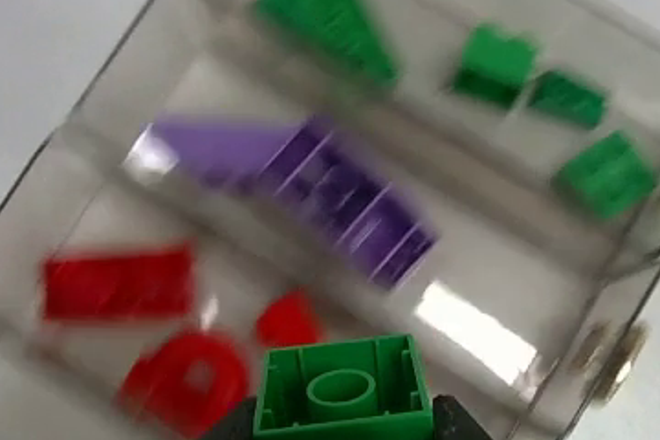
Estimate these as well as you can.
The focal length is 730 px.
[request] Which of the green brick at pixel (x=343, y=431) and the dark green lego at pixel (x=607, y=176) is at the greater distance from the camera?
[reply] the dark green lego
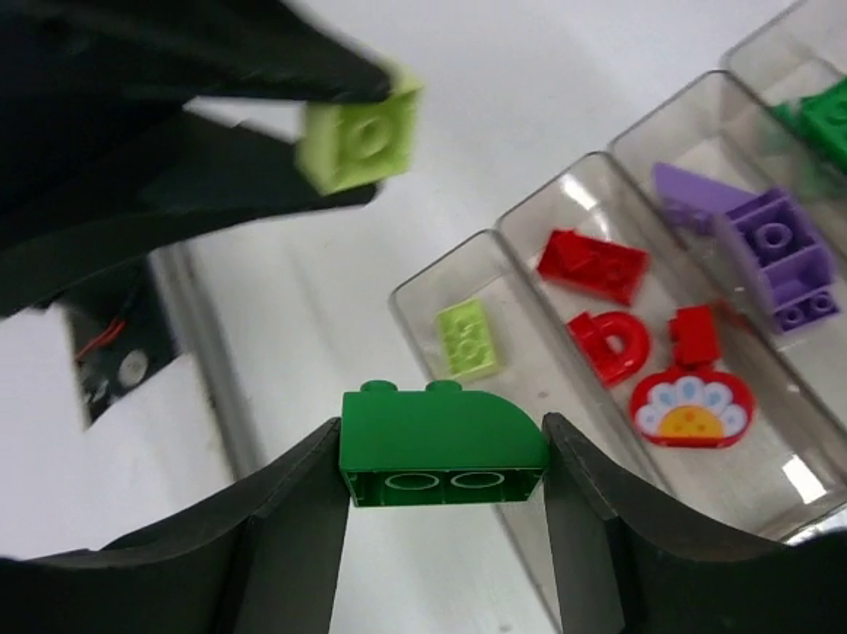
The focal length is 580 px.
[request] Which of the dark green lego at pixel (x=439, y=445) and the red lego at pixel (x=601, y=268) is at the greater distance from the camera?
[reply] the red lego
